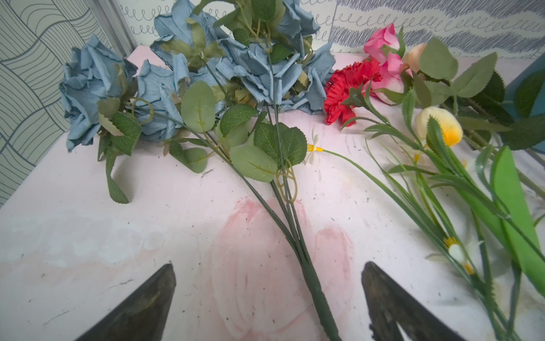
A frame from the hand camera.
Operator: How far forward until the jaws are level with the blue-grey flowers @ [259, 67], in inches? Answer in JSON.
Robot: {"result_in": 6.2}
